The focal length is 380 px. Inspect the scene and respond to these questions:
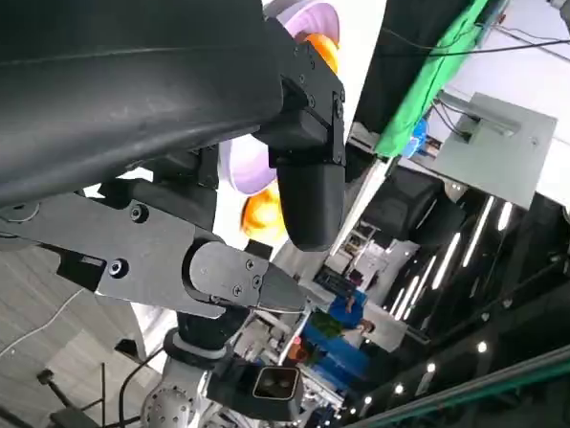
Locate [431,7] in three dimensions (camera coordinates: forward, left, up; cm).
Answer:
(77.1, -30.4, 43.0)

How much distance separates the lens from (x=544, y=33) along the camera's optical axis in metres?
1.796

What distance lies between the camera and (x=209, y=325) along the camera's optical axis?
1.196 ft

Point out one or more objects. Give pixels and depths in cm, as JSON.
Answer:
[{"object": "plate", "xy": [245, 166], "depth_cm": 41.6}]

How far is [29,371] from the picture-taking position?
1.599 metres

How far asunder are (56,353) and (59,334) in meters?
0.133

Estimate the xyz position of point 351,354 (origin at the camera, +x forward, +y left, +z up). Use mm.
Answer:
(5543, -982, -2089)

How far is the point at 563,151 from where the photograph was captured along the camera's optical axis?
2.103 meters

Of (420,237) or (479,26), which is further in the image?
(420,237)

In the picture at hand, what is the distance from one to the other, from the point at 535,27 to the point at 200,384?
7.231ft

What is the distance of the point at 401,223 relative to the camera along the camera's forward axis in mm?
2221

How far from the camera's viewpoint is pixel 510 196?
1.318 metres

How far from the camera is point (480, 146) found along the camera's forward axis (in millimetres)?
1457

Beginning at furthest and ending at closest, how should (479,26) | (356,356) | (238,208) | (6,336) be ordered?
1. (356,356)
2. (6,336)
3. (479,26)
4. (238,208)

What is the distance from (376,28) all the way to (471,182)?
0.937 metres

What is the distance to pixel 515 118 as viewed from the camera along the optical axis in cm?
152.2

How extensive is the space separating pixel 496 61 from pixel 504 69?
6.0cm

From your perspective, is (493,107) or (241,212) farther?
(493,107)
